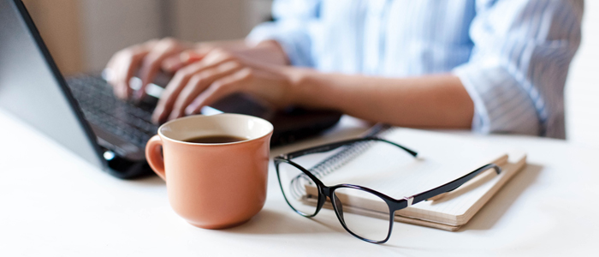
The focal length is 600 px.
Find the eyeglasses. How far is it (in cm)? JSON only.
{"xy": [349, 194], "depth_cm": 44.5}
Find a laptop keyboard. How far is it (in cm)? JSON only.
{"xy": [112, 110], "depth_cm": 67.4}
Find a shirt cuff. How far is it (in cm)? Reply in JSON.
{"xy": [497, 100], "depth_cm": 66.0}
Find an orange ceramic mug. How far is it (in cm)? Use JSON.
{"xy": [213, 168], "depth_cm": 40.3}
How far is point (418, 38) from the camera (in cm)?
82.2
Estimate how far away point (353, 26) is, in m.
0.903
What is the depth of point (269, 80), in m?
0.663
